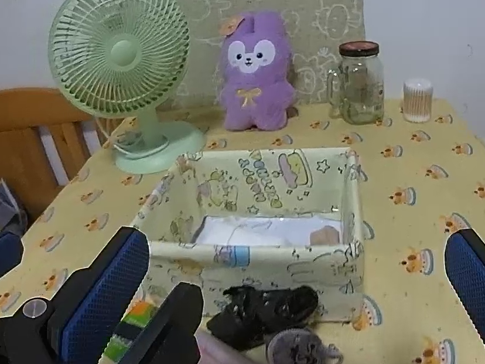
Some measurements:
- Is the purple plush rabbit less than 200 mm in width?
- yes
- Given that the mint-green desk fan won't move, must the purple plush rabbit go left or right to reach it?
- left
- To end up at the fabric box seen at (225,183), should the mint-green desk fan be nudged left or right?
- right
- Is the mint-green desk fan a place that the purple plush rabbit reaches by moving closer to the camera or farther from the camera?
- closer
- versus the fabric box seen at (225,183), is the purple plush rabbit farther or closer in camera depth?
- farther
